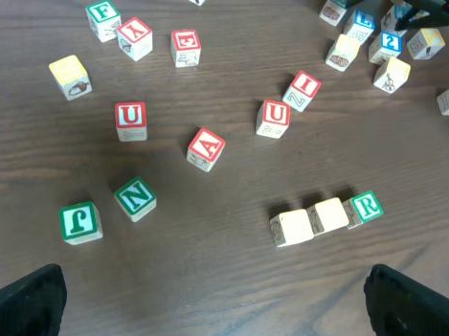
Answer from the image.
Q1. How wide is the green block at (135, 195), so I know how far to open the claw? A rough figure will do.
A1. 3 cm.

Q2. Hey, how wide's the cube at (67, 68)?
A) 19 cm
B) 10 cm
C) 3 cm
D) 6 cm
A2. C

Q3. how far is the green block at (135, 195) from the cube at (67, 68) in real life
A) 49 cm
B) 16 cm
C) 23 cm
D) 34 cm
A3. B

